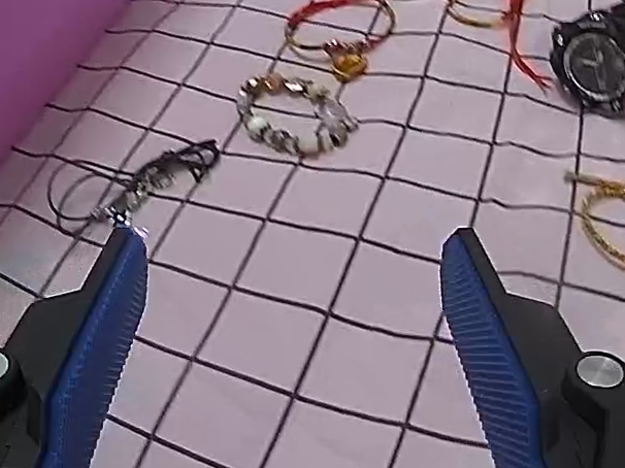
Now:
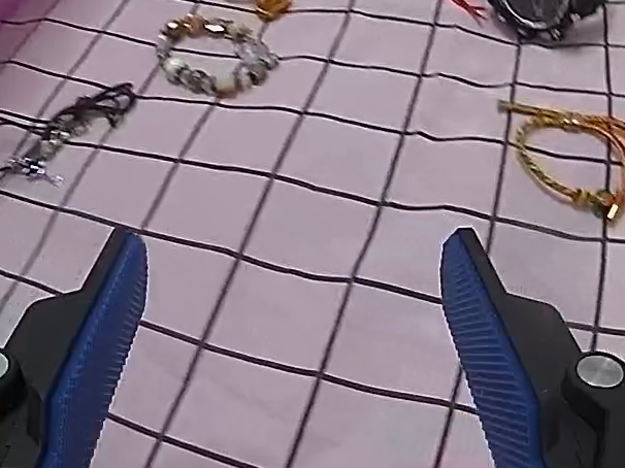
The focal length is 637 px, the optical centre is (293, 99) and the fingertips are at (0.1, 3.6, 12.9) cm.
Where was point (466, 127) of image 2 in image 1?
[535, 196]
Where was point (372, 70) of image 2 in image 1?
[447, 137]
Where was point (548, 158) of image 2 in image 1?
[610, 227]
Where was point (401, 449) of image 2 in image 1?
out of view
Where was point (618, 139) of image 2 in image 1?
out of view
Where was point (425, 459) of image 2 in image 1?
out of view
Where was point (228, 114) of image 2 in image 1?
[312, 176]
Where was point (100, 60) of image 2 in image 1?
[181, 113]
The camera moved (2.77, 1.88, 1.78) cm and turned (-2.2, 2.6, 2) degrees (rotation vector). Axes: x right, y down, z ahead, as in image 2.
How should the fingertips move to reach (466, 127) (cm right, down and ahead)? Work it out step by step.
Match in image 1: (535, 196)
Lens distortion: too large to triangulate
Depth by eye ~ 27.9 cm
Right of the camera ~ 7.8 cm
Down from the camera ~ 1.3 cm
From the fingertips = (right, down, depth) - fingertips = (7.8, 1.3, 27.9) - (0.1, 3.6, 12.9) = (7.7, -2.3, 15.0) cm
Would the fingertips close on that exact spot? no
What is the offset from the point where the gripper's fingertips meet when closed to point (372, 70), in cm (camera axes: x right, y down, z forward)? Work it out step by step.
Match in image 1: (447, 137)
Lens distortion: too large to triangulate
Depth by eye ~ 31.4 cm
Right of the camera = (x - centre x) * depth / focal length = (372 - 293) * 31.4 / 637 = 3.9 cm
Down from the camera = (y - centre y) * depth / focal length = (70 - 99) * 31.4 / 637 = -1.4 cm
From the fingertips = (right, down, depth) - fingertips = (3.9, -1.4, 31.4) - (0.1, 3.6, 12.9) = (3.8, -5.0, 18.5) cm
Would the fingertips close on that exact spot? no
